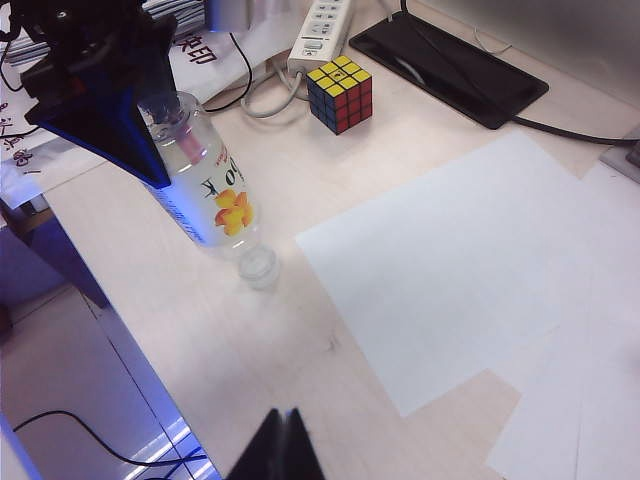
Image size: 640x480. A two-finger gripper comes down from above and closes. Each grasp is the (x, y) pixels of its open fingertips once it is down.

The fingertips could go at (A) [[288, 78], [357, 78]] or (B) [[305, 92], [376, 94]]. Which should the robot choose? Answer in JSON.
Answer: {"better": "B", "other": "slips"}

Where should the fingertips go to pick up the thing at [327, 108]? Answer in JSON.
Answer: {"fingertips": [[304, 102], [375, 91]]}

